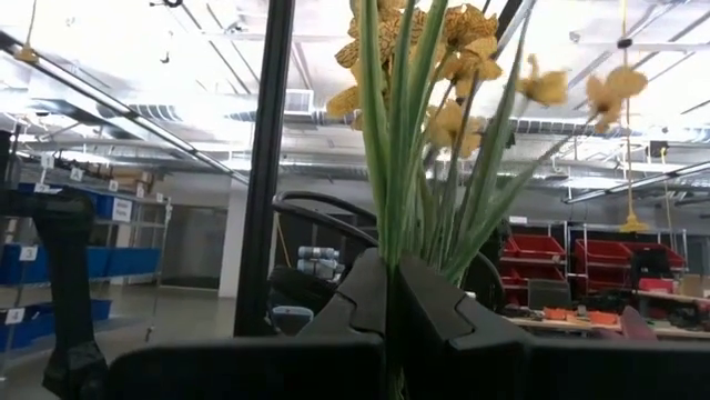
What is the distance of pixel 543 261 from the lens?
12.747 feet

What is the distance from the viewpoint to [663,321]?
2.912 m

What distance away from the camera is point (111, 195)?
325.0cm

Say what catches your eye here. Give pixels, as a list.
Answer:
- blossoms (444, 46)

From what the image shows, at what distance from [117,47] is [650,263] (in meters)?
5.516

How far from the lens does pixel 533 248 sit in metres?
3.946

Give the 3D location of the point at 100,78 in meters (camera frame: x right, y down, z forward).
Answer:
(-2.478, -1.192, 3.431)

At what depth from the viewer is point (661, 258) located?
11.748 ft

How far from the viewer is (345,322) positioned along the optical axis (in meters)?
0.063

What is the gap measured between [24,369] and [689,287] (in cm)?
556.7

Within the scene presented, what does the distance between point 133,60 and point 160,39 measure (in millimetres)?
406

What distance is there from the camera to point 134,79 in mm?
3489

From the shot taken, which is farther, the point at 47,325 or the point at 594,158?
the point at 594,158

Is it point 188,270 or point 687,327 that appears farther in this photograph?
point 188,270

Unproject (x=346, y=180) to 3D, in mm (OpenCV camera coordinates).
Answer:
(-127, -274, 4651)

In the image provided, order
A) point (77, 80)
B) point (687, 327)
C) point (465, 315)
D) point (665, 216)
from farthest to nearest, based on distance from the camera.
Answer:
1. point (665, 216)
2. point (77, 80)
3. point (687, 327)
4. point (465, 315)

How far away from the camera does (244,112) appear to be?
396.5 centimetres

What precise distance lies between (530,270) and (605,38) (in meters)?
2.329
